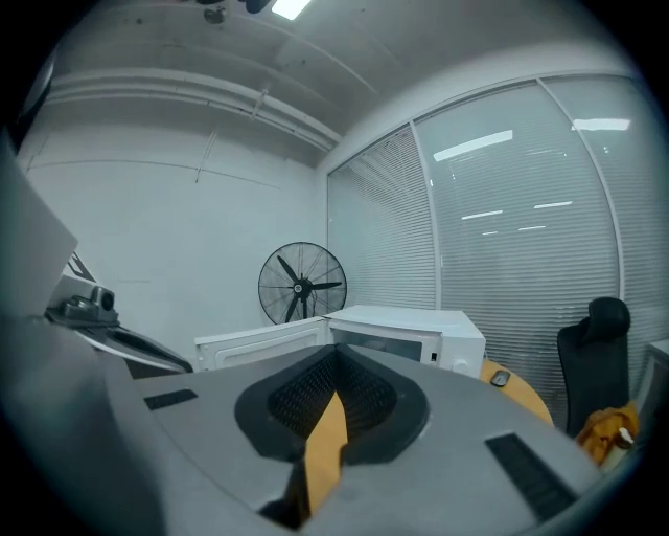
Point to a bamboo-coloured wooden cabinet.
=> No bamboo-coloured wooden cabinet visible
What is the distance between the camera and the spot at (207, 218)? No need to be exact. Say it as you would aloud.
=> One thousand one hundred forty-five millimetres
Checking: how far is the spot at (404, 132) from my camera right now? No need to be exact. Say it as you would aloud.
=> One thousand thirty-one millimetres
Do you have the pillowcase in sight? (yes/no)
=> No
